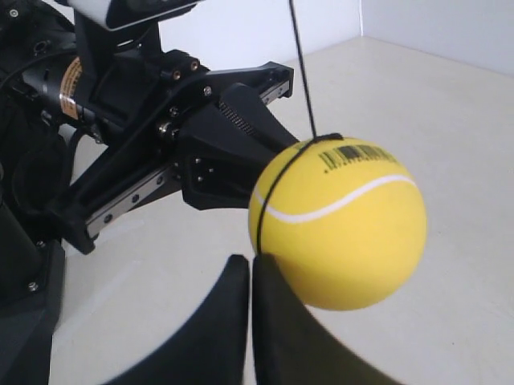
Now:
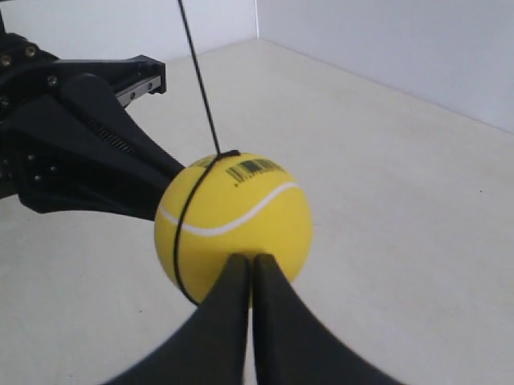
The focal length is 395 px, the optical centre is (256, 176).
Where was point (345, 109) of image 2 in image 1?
[470, 104]
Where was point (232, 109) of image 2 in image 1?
[341, 108]
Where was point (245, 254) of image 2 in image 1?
moved
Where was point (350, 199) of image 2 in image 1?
[482, 202]
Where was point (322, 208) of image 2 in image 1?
[448, 211]
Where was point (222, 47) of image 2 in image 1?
[327, 47]
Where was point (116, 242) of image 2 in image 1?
[236, 237]
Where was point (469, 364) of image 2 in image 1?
out of view
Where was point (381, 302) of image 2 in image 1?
out of view
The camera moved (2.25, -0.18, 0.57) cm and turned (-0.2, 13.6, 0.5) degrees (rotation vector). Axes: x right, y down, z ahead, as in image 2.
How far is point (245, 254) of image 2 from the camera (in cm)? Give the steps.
In image 1: it moved, so can't triangulate
Depth by eye ≈ 11.6 cm
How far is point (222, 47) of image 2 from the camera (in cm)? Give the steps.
In image 1: (327, 47)
Lens distortion: small
Without the rotation = (327, 47) rotated by (0.2, -13.6, -0.5) degrees = (231, 47)
Shift in x = 231 − 222 = 9 px, too small to triangulate
Depth by eye ≈ 92.0 cm
